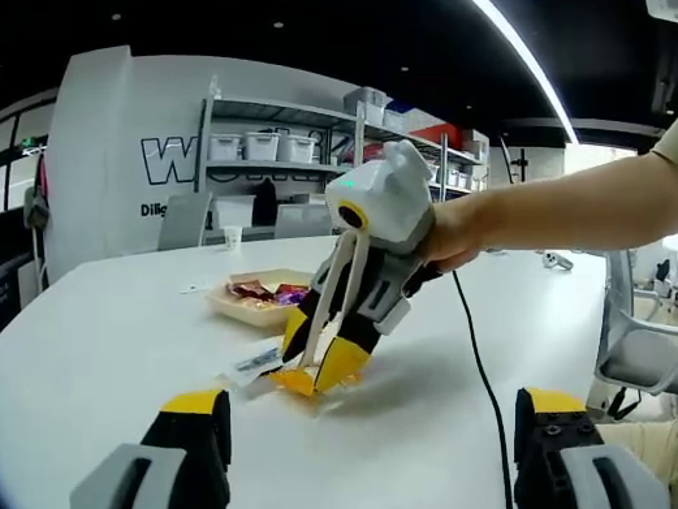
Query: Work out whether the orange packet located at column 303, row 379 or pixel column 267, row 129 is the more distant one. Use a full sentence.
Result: Between pixel column 267, row 129 and the orange packet located at column 303, row 379, the one that lies farther from the camera is pixel column 267, row 129.
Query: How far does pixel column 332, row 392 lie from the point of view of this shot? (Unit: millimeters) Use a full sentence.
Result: The estimated depth of pixel column 332, row 392 from the camera is 226 mm.
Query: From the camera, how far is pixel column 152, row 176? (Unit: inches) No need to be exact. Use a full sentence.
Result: In camera coordinates, pixel column 152, row 176 has a depth of 85 in.
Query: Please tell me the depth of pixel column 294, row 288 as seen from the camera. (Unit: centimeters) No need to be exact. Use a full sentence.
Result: In camera coordinates, pixel column 294, row 288 has a depth of 46 cm.
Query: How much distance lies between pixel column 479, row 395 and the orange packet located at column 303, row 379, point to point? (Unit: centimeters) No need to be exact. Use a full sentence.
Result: Pixel column 479, row 395 and the orange packet located at column 303, row 379 are 16 cm apart.
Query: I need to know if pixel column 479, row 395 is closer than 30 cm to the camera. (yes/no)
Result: yes
